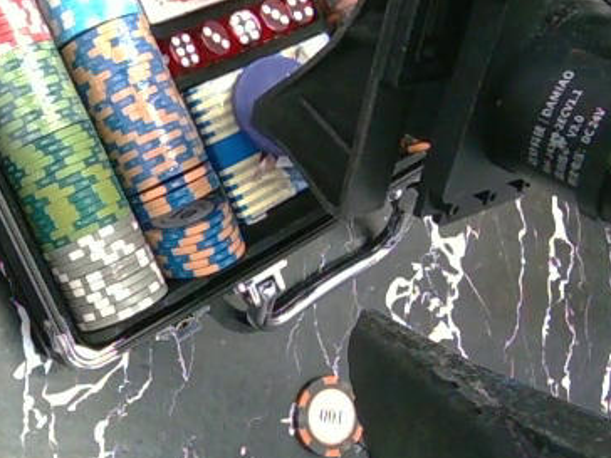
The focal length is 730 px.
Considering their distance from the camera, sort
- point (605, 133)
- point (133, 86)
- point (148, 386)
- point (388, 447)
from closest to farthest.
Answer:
point (388, 447) < point (605, 133) < point (133, 86) < point (148, 386)

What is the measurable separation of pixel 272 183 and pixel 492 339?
7.68 inches

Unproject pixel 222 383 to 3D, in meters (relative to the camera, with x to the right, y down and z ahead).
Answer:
(-0.040, 0.073, 0.345)

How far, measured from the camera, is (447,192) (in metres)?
0.25

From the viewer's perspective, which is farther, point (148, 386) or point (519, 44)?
point (148, 386)

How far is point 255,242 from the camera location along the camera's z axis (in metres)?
0.32

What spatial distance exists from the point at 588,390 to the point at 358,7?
1.190 ft

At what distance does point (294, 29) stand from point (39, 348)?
7.74 inches

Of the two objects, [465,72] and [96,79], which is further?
[96,79]

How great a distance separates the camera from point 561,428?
0.09m

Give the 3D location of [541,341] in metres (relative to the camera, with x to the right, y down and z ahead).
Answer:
(0.142, 0.070, 0.491)

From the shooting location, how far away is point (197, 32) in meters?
0.33

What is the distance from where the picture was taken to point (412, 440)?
0.391ft

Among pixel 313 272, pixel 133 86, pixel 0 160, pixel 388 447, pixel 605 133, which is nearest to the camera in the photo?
pixel 388 447

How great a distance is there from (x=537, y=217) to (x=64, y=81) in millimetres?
336

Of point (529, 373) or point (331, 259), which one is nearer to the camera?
point (331, 259)

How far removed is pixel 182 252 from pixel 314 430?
130 millimetres

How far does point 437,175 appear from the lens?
0.25 m

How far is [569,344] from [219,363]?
0.859 feet

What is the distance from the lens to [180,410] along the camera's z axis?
0.33 metres

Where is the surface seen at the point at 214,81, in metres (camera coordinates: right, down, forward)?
(-0.042, -0.067, 0.328)

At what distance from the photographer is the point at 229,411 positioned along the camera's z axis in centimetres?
34.5

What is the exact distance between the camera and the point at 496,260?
474 millimetres
